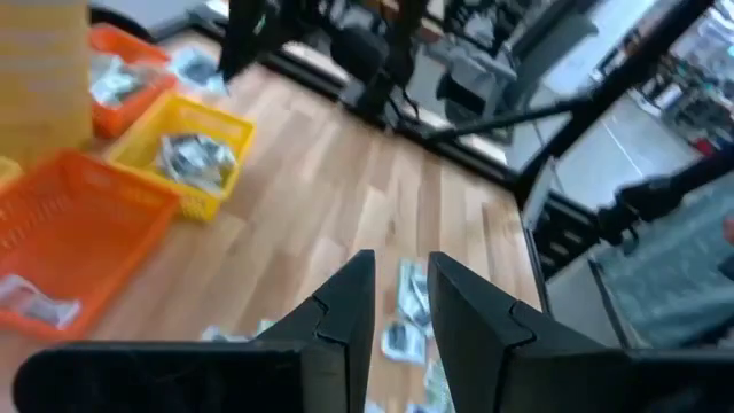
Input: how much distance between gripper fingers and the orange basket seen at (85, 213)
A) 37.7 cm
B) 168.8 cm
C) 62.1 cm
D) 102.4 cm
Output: A
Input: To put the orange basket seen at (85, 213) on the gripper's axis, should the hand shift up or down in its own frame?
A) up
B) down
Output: B
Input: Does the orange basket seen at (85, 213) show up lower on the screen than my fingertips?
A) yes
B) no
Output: B
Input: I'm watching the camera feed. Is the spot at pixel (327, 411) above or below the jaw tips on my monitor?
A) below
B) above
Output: A
